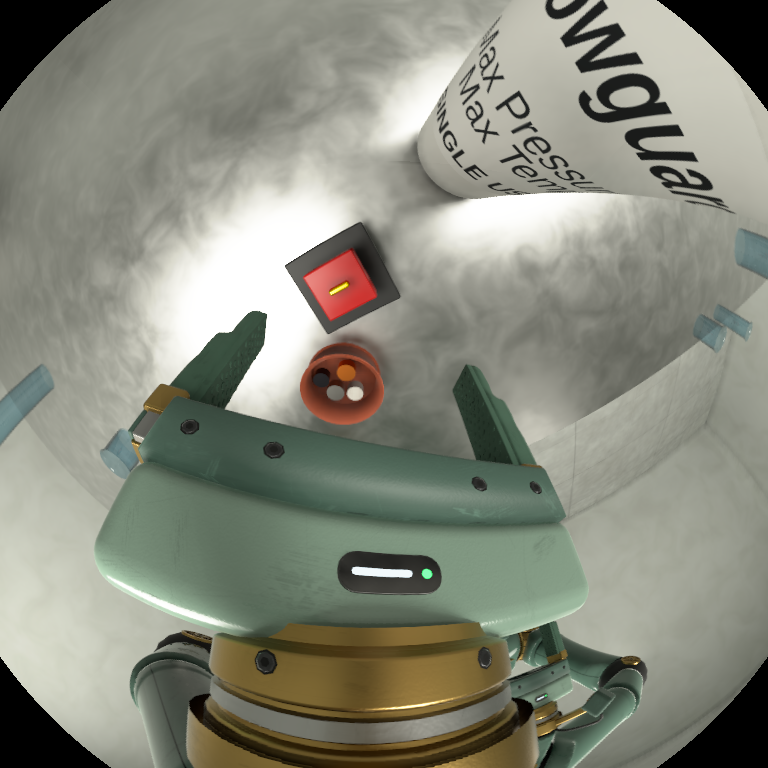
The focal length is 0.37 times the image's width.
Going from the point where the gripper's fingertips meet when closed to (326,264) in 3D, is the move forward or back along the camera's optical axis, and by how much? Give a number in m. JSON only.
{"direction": "forward", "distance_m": 0.085}

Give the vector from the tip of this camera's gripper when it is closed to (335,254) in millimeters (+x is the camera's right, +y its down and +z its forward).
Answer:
(-38, -111, 106)

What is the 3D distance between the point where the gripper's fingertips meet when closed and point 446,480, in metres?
0.098

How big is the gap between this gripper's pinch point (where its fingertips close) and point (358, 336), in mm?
180

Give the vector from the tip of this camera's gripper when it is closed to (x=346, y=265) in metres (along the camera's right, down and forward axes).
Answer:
(-0.024, -0.090, 0.087)

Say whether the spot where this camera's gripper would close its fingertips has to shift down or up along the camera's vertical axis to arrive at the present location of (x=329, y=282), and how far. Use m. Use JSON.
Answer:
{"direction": "up", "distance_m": 0.077}

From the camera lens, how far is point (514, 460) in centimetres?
9.9

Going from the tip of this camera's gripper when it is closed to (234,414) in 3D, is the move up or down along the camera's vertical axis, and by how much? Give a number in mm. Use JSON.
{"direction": "down", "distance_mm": 24}

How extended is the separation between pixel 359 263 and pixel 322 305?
5.3 cm

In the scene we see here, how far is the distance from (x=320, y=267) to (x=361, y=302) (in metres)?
0.051

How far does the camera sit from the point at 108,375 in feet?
1.067

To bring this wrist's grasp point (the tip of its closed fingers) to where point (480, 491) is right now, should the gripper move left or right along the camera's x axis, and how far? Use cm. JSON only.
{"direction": "right", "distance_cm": 3.4}

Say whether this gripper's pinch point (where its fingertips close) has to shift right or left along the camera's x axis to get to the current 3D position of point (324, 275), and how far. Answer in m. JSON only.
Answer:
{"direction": "left", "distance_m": 0.045}

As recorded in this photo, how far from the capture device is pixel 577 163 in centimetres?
6.8

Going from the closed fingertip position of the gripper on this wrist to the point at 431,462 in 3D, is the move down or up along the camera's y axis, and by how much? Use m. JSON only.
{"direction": "down", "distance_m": 0.036}

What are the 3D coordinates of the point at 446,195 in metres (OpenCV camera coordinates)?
(0.064, -0.194, 0.243)

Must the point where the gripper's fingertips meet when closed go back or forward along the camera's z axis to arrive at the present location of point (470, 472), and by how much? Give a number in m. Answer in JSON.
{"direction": "back", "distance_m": 0.082}

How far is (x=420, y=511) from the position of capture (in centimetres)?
5.6

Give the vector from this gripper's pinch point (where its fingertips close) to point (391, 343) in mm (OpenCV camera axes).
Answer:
(18, -31, 182)

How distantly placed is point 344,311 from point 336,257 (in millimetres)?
52
